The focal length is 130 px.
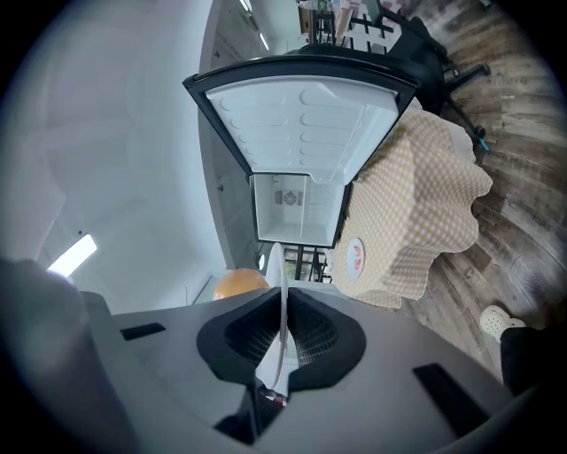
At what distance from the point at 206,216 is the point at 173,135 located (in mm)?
1190

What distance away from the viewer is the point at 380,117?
0.197 m

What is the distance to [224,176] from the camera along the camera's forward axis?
2904 mm

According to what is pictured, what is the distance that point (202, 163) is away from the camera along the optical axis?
1348 mm

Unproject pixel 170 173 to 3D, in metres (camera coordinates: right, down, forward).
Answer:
(-1.614, -0.719, 1.462)

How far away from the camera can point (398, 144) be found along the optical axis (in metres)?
0.256

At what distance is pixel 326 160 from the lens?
0.427 metres

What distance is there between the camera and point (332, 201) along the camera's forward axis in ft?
2.670

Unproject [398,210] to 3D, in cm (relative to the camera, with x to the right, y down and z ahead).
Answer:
(28.2, -3.5, 27.7)

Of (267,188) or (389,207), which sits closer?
(389,207)

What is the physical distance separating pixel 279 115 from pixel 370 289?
0.557m

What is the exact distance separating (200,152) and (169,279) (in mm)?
2089

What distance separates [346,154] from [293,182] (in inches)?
17.70

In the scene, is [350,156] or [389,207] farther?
[350,156]

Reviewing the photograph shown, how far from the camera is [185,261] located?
2.145m

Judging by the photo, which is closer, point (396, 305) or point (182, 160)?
point (396, 305)

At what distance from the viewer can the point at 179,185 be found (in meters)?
1.541

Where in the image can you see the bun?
(240, 284)
